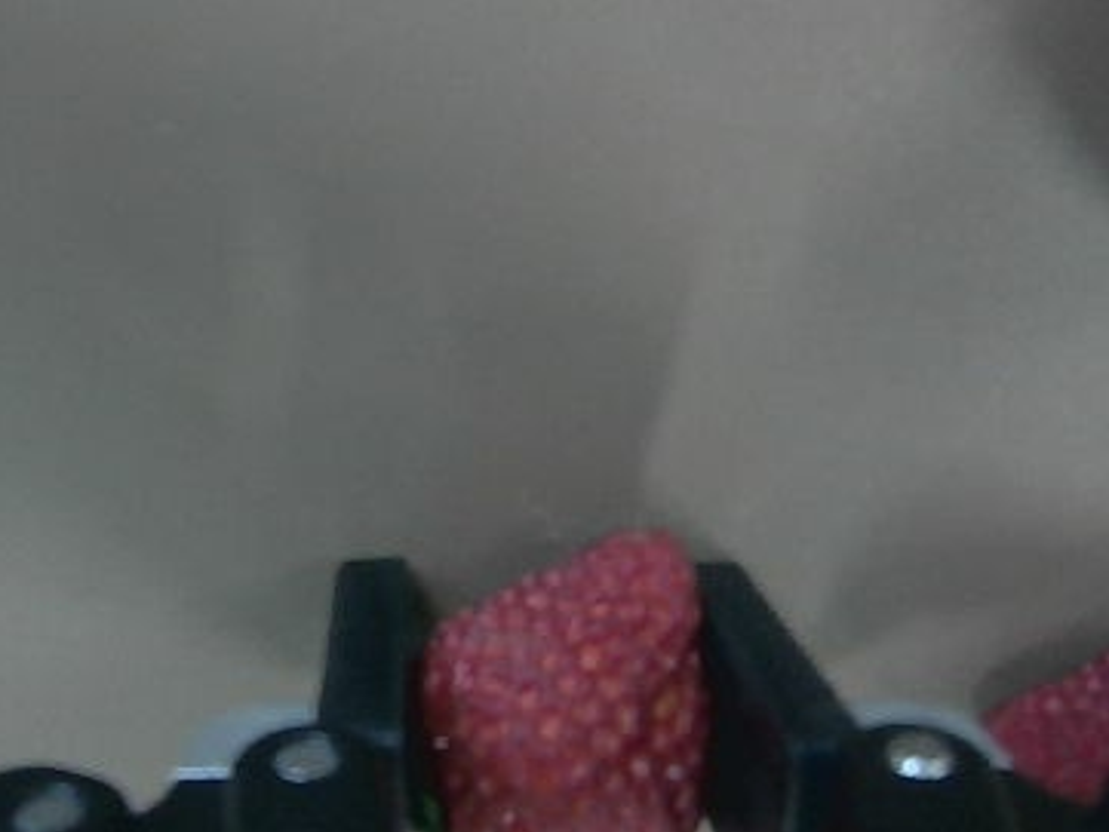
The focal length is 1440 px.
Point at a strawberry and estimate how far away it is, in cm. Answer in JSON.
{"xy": [563, 707], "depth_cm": 12.9}
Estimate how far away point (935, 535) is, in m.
0.14
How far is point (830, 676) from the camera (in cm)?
15.3
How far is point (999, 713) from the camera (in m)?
0.15
